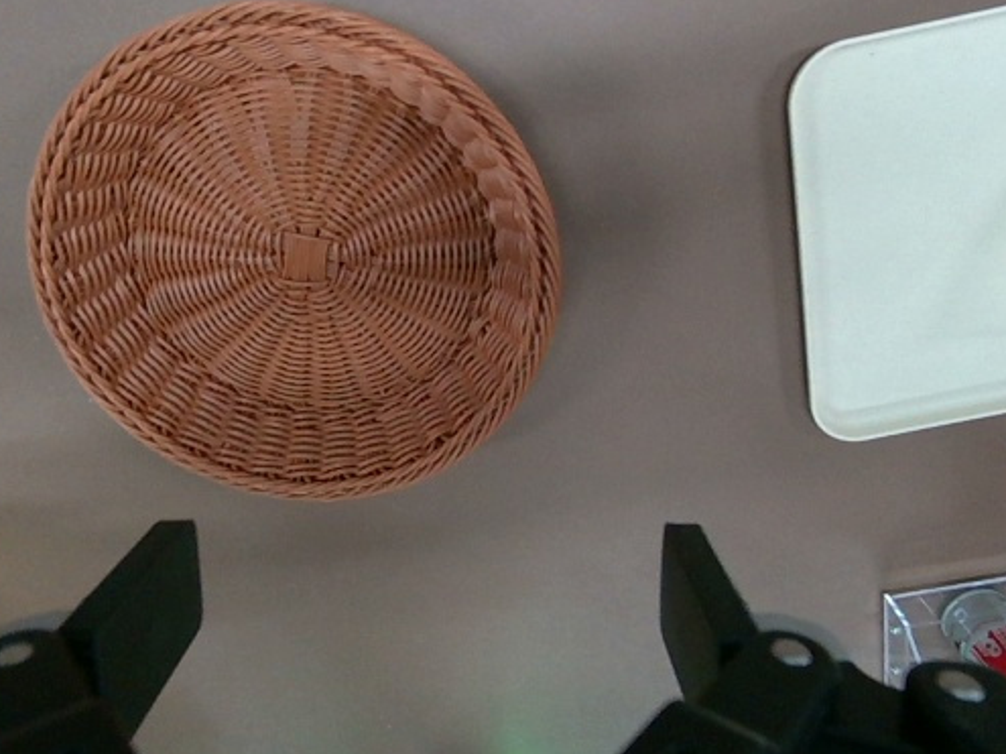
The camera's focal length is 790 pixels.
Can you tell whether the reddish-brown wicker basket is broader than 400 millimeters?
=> No.
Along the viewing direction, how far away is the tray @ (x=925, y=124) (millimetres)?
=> 462
